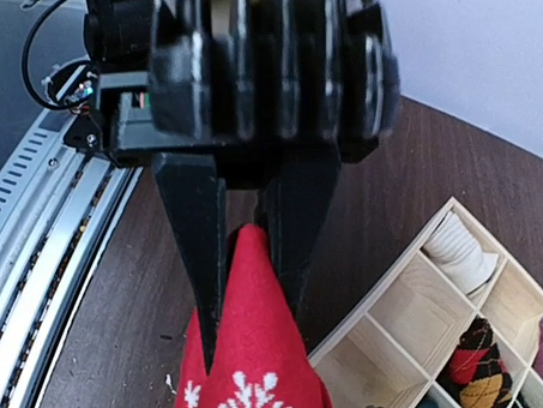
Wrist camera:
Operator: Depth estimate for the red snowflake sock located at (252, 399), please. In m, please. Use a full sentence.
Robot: The camera is separated from the red snowflake sock located at (252, 399) by 0.11m.
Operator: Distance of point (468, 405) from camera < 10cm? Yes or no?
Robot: no
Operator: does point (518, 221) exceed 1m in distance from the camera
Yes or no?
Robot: no
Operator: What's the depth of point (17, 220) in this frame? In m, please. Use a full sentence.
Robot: The range from the camera to point (17, 220) is 0.33m.
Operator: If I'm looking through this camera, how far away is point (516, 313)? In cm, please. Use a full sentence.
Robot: Along the camera's viewing axis, point (516, 313) is 40cm out.
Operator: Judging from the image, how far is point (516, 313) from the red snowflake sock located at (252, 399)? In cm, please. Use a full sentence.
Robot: distance from point (516, 313) to the red snowflake sock located at (252, 399) is roughly 42cm
